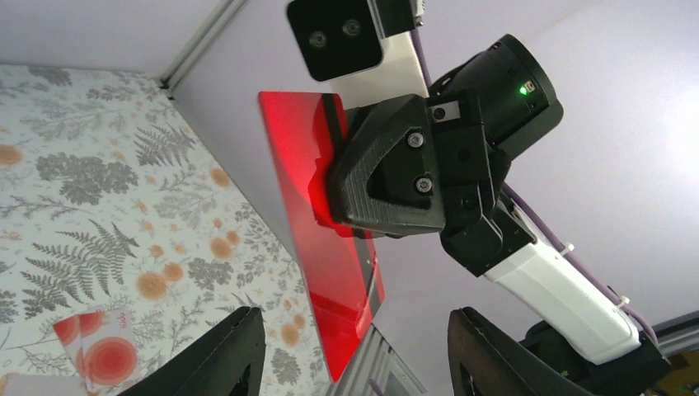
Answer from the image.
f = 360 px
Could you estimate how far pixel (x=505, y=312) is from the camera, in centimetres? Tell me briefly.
From where the picture was taken, pixel (x=505, y=312) is about 74.0 centimetres away.
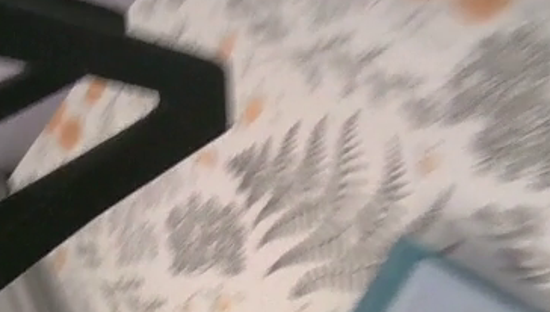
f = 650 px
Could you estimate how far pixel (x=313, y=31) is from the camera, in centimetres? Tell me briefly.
From where the picture was taken, pixel (x=313, y=31) is about 40.6 centimetres away.
